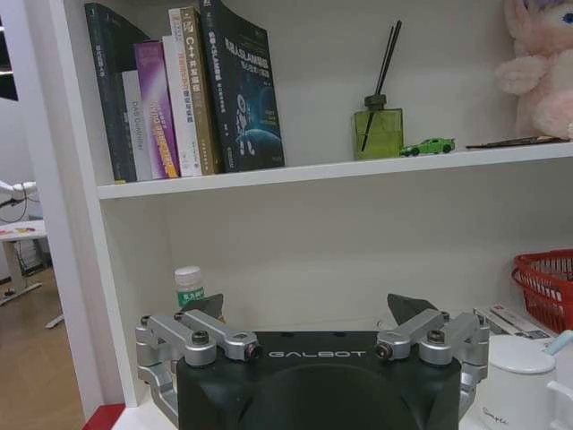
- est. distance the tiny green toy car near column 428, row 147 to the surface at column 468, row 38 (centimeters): 32
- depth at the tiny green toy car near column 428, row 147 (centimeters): 51
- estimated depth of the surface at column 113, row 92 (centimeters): 52
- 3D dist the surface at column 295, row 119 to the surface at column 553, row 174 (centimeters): 53
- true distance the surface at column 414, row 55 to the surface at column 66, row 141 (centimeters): 70
